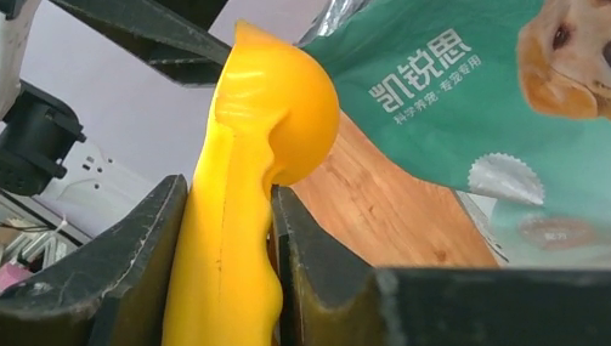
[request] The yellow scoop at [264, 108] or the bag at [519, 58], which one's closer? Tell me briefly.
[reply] Looks like the yellow scoop.
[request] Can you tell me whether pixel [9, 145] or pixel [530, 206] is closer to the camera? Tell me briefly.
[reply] Should be pixel [530, 206].
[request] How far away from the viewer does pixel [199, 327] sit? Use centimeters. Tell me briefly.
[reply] About 9.4 centimetres.
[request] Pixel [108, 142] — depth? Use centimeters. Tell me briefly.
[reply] Close to 83.7 centimetres.
